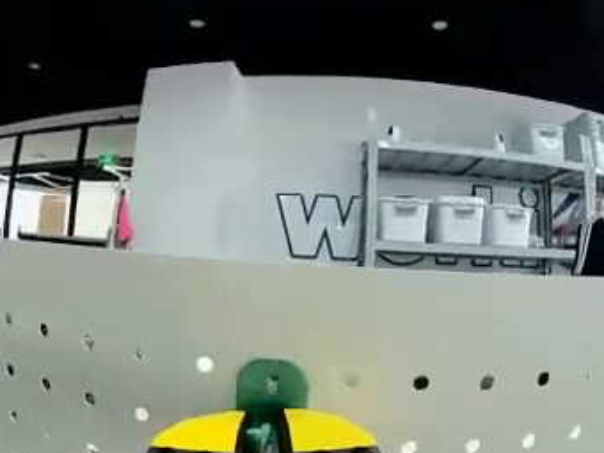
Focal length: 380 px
Query: Need to know if point (425, 317) is further from the camera than point (476, 228). (Y/N)
Result: N
Query: Say whether point (13, 398) sits closer to the lens than point (54, 158) does. (Y/N)
Result: Y
Query: Could you estimate how far point (153, 148) is from the camera in cm?
Result: Point (153, 148) sits about 260 centimeters away.
Query: Compared with point (379, 352), is point (93, 219) farther from the camera? (Y/N)
Result: Y
